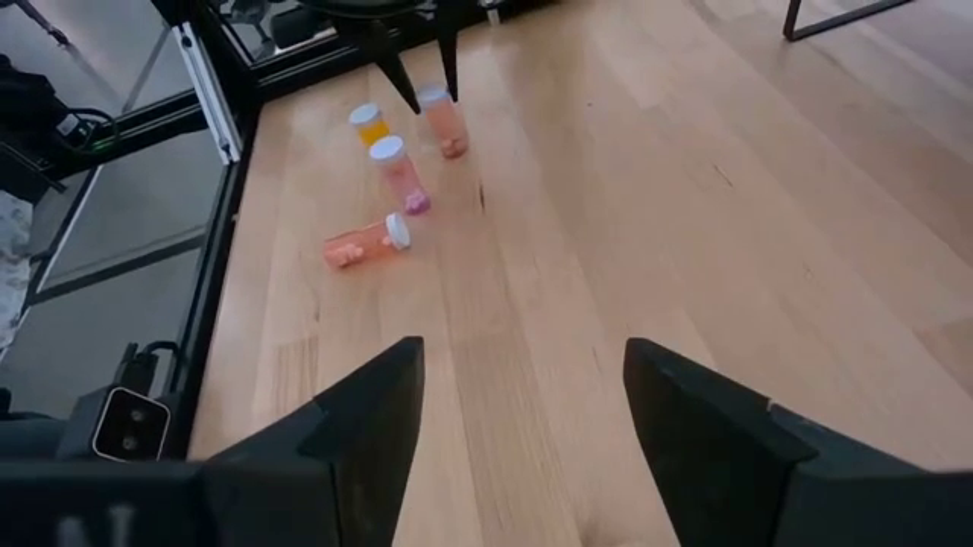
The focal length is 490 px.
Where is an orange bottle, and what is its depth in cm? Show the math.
Location: (380, 240)
Opposite edges: (325, 261), (407, 228)
Span in the image = √((407 - 325)² + (261 - 228)²) = 88 px
True span ≈ 6.8 cm
Distance = focal length × true span / span in the image = 490 × 6.8 / 88 = 37.9 cm
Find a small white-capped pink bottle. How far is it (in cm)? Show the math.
Location: (386, 152)
Opposite edges: (380, 139), (424, 210)
Span in the image = √((424 - 380)² + (210 - 139)²) = 84 px
True span ≈ 6.5 cm
Distance = focal length × true span / span in the image = 490 × 6.5 / 84 = 37.9 cm
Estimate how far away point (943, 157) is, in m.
0.298
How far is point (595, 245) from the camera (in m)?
0.330
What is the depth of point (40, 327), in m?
1.857
